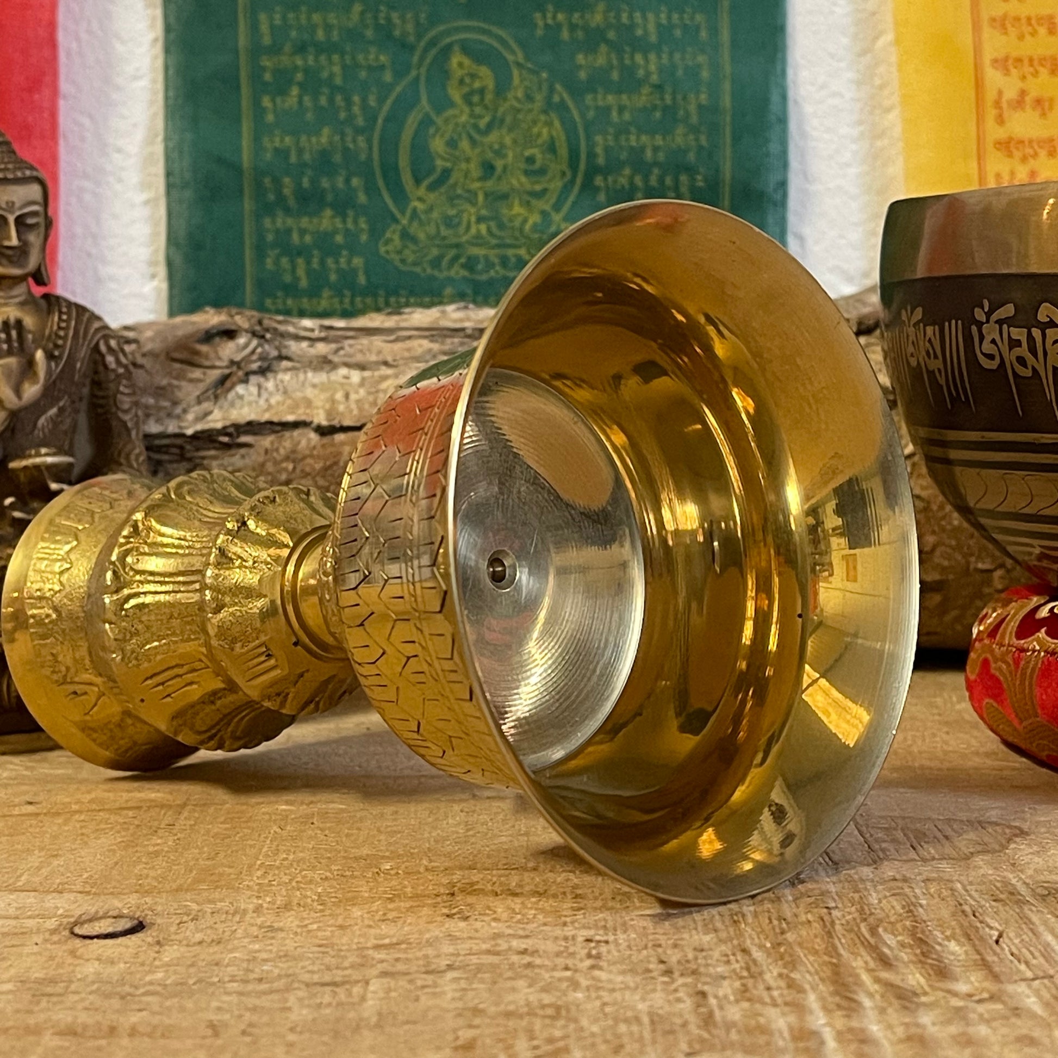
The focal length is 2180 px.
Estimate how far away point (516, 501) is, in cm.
26.4
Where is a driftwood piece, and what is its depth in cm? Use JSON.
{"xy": [359, 361], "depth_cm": 34.8}
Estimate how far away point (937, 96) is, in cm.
39.2
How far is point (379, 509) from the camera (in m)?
0.236
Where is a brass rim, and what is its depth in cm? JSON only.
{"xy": [811, 676], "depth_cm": 26.0}
